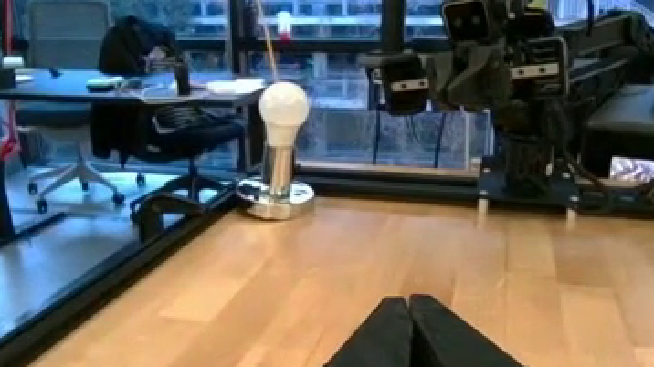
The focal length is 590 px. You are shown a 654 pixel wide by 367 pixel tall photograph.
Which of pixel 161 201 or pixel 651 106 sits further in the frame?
pixel 651 106

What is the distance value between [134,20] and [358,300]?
10.844ft

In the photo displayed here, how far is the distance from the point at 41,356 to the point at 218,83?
7.094 ft

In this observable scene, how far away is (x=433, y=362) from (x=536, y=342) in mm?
395

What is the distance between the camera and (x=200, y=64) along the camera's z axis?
3855 millimetres

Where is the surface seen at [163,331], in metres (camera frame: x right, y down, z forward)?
(-0.130, 0.119, 0.472)

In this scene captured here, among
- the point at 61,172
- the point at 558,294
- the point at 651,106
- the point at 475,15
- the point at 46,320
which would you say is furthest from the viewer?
the point at 61,172

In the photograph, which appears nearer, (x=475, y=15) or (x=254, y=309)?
(x=254, y=309)

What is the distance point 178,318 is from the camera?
1.613ft

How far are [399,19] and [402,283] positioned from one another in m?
0.82

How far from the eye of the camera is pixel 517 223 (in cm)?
69.7

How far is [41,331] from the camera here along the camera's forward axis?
45.7cm

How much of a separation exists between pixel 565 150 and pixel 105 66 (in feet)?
10.19

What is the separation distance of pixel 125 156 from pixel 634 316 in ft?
10.59

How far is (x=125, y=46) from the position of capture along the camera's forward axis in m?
3.36

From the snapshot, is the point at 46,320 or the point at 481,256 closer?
the point at 46,320

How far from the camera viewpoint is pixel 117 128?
332.3 cm

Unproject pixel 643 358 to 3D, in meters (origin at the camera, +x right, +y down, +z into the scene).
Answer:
(0.232, 0.128, 0.413)

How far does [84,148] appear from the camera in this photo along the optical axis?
3.78 meters

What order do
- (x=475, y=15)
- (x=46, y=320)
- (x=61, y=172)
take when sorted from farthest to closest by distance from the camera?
(x=61, y=172) > (x=475, y=15) > (x=46, y=320)

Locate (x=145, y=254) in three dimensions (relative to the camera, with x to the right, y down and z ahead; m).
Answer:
(-0.181, 0.072, 0.597)

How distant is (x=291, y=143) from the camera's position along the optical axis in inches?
29.42

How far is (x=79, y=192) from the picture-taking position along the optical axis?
4.02 meters
